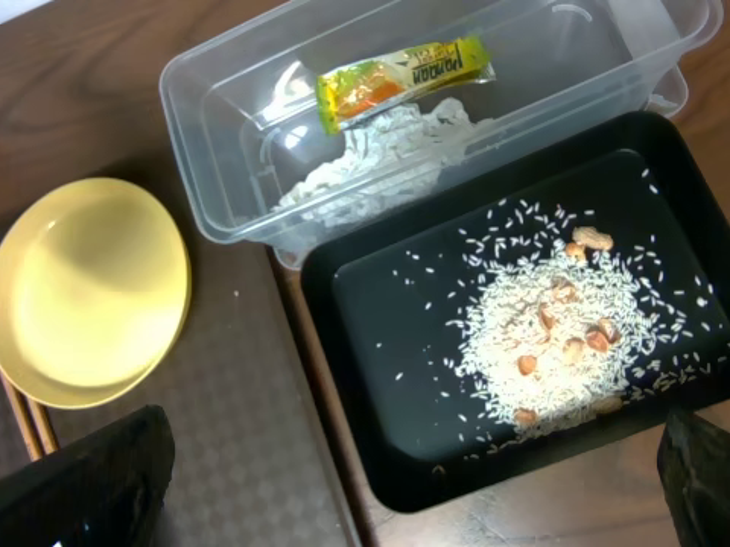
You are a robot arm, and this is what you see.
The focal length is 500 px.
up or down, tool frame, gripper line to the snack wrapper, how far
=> 4.5 cm up
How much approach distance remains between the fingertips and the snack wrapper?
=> 32.0 cm
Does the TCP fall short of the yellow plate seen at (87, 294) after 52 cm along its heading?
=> no
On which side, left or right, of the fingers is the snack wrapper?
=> left
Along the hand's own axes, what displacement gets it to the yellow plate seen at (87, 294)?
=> 27.2 cm left, then 11.7 cm down, then 29.2 cm forward
